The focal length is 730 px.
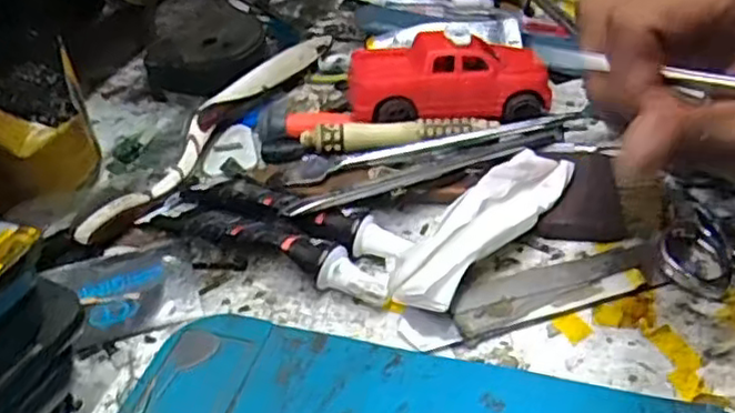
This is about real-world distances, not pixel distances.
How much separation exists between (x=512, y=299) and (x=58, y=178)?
7.50 inches

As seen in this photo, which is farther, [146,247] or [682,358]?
[146,247]

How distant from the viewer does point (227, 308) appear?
276 mm

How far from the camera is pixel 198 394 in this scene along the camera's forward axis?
24.7 cm

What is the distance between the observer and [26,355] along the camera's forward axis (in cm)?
21.6

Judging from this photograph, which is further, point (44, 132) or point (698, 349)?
point (44, 132)

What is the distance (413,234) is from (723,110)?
0.444 ft

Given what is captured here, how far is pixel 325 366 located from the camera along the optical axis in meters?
0.25

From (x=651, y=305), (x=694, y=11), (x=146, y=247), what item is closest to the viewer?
(x=694, y=11)

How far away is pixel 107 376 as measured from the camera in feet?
0.85

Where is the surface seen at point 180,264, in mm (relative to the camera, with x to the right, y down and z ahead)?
(-71, 22, 291)

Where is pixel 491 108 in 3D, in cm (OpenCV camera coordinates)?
(5.8, -4.6, 33.5)

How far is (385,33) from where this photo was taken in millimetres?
388

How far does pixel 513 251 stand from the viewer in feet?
0.94

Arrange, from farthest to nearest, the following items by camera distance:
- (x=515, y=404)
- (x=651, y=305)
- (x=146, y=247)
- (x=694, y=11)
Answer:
1. (x=146, y=247)
2. (x=651, y=305)
3. (x=515, y=404)
4. (x=694, y=11)

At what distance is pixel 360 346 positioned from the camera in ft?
0.84

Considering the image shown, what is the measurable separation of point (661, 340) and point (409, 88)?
0.505 feet

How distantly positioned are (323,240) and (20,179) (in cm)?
12.5

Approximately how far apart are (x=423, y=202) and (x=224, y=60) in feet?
0.45

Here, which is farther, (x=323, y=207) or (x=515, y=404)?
(x=323, y=207)

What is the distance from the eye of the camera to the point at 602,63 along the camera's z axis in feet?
0.72

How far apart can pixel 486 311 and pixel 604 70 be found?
9.3 centimetres

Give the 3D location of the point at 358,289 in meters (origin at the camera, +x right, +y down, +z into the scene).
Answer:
(-0.003, 0.029, 0.266)
